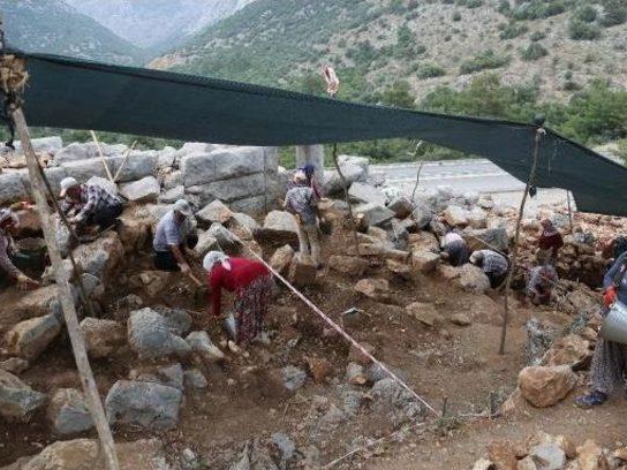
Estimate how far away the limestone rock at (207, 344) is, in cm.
479.7
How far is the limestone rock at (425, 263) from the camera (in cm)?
705.1
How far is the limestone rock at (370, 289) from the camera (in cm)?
631.6
